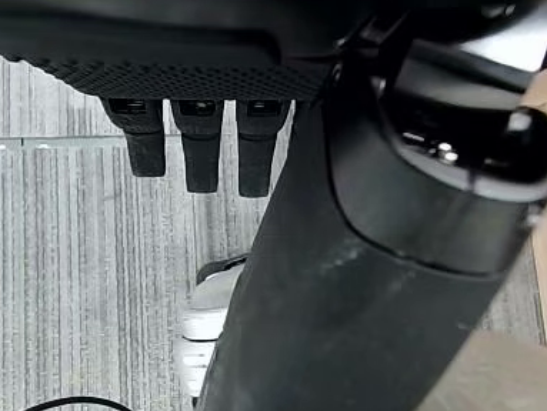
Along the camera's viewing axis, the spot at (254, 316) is 9.3 cm out.
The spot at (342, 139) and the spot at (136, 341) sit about 58.2 cm from each other.
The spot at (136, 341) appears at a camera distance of 58.0 cm.
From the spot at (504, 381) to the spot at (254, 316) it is 10.7 cm.
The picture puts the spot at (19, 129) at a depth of 56.4 cm.
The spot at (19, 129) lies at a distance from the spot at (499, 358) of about 60.9 cm.
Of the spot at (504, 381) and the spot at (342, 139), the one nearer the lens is the spot at (342, 139).
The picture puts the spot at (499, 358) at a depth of 16.3 cm.
